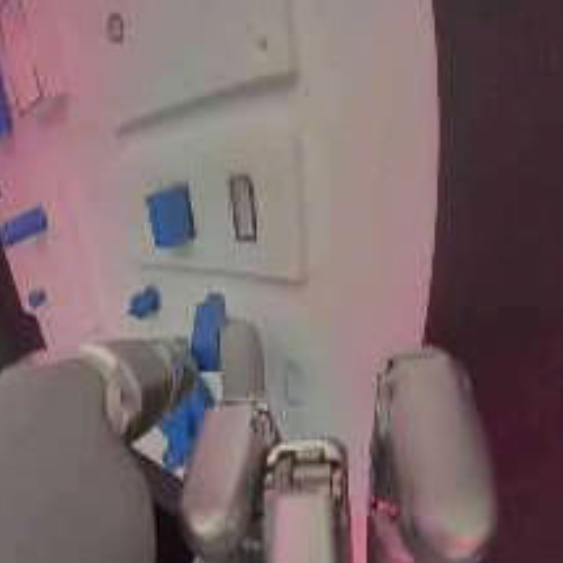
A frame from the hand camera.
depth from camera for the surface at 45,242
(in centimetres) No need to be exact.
Approximately 26 centimetres.
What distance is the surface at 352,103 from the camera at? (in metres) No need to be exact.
Approximately 0.13 metres.
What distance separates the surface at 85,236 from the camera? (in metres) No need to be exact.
Approximately 0.23 metres.
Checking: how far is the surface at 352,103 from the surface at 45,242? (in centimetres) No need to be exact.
Approximately 26 centimetres.
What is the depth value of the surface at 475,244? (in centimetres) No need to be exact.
Approximately 12 centimetres.
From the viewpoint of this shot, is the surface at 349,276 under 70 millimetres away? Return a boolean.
False
